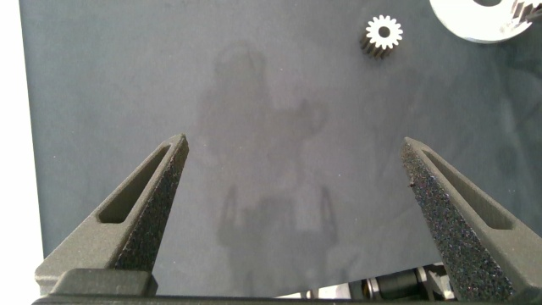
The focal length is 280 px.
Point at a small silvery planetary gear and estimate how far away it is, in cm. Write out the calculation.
Location: (383, 33)
Edge pixels: (366, 30), (397, 43)
Apparent size = sqrt((397 - 366)^2 + (43 - 30)^2) = 34 px
Real size: about 4.0 cm
Depth = focal length * real size / apparent size = 280 * 4.0 / 34 = 32.9 cm
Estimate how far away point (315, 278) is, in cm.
31.2
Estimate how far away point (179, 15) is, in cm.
34.9
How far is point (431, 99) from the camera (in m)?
0.34
